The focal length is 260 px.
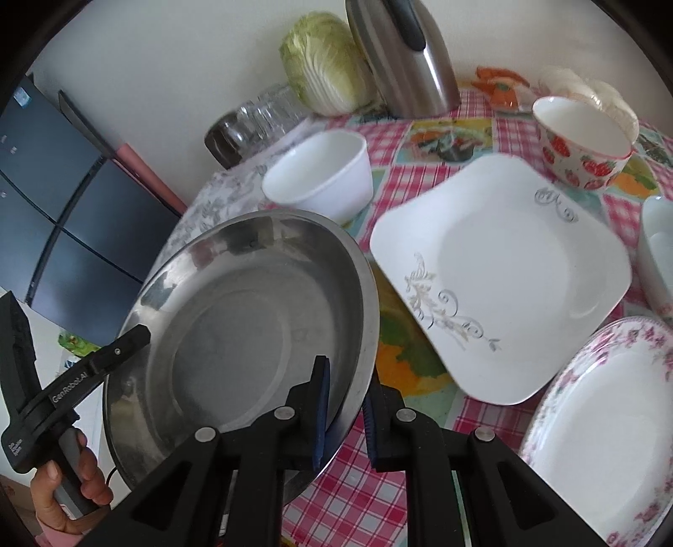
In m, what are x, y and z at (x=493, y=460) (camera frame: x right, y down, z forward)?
(0.042, 0.045, 0.051)

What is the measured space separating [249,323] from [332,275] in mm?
68

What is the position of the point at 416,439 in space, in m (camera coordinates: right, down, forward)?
(0.021, 0.041, 0.064)

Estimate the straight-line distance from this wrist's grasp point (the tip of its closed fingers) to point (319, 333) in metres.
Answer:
0.030

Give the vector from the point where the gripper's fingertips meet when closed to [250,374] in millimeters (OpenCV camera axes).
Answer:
(-59, 13, 24)

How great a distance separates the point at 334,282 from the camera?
6.33 inches

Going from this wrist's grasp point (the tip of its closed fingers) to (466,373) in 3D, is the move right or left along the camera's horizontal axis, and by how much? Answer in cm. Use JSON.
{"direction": "right", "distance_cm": 6.8}

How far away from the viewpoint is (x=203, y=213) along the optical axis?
458mm

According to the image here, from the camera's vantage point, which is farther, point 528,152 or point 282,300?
point 528,152

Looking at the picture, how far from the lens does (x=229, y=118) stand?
423mm

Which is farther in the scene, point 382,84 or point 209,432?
point 382,84

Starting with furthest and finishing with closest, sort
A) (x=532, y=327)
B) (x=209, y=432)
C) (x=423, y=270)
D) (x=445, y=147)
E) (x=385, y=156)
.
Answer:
(x=385, y=156), (x=445, y=147), (x=423, y=270), (x=532, y=327), (x=209, y=432)

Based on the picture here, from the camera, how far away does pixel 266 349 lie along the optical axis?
0.159 m

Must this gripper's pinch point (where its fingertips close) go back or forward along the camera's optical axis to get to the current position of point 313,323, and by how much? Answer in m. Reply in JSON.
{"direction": "forward", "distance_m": 0.027}

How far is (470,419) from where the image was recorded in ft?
0.444

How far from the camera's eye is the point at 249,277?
0.195 meters

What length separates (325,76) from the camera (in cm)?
30.0

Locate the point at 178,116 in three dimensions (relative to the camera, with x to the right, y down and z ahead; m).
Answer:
(-0.607, -0.670, 0.644)

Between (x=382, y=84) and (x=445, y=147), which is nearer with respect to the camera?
(x=445, y=147)

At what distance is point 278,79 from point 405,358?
2.271 ft

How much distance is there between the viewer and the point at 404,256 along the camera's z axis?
0.615 ft

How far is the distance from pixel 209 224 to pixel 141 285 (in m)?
1.039

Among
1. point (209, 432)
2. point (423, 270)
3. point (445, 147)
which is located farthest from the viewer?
point (445, 147)

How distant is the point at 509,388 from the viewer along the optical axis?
0.111 metres

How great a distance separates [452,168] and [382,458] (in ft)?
0.882

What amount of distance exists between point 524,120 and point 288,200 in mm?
326

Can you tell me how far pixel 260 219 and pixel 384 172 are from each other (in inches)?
6.40
